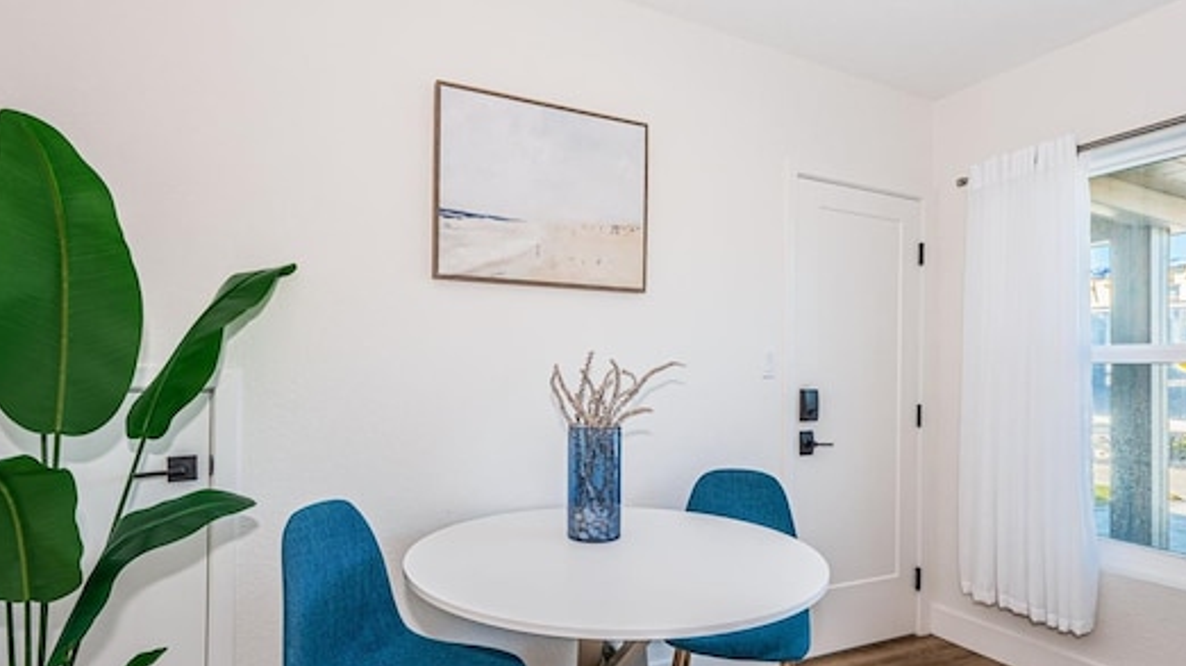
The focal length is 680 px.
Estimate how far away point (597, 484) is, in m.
1.94
